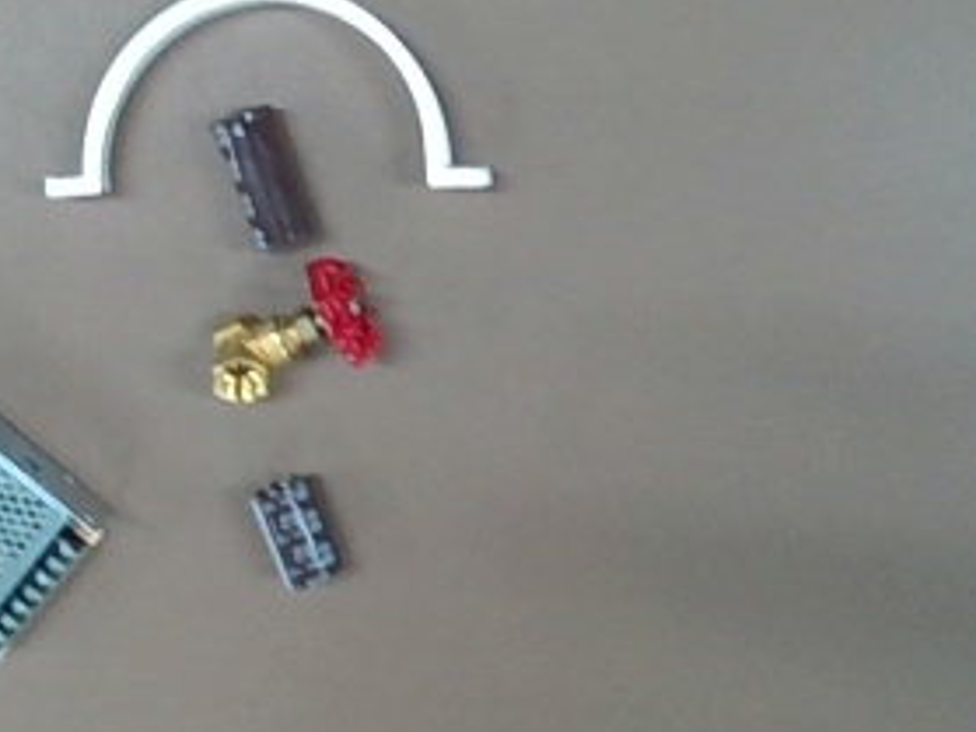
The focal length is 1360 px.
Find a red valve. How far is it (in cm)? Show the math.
Position in the image: (341, 313)
Edge pixels: (322, 262), (362, 363)
Size in the image = √((362 − 322)² + (363 − 262)²) = 109 px
Physical size ≈ 4.7 cm
Distance = focal length × physical size ÷ size in the image = 1360 × 4.7 ÷ 109 = 58.6 cm
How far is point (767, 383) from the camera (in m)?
0.618
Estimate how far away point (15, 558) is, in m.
0.629
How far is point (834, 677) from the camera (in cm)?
63.4
